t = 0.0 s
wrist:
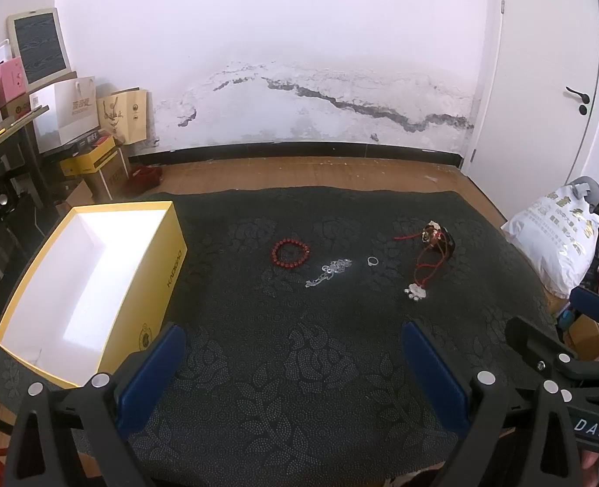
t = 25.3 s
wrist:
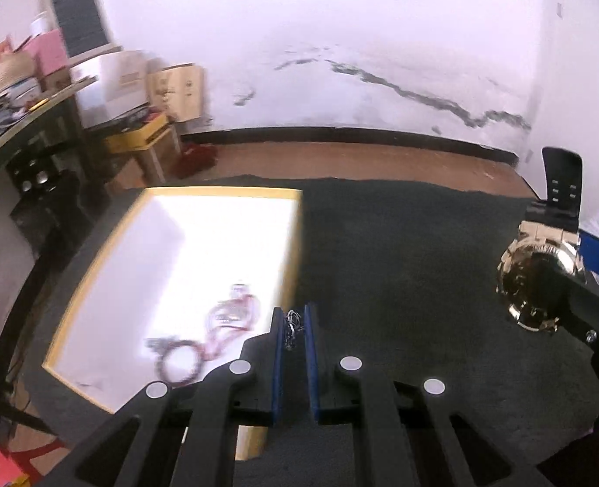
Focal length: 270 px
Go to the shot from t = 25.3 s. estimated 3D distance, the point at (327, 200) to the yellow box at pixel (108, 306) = 41.4 cm
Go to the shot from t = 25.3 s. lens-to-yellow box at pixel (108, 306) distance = 28.6 cm
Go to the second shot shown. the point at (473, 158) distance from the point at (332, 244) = 176.6 cm
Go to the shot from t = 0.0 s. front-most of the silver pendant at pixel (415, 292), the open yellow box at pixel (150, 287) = the open yellow box
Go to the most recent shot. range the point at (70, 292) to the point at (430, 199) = 74.1 cm
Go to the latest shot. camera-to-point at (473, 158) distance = 156.4 cm
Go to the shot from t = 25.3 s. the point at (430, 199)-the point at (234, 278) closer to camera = the point at (234, 278)
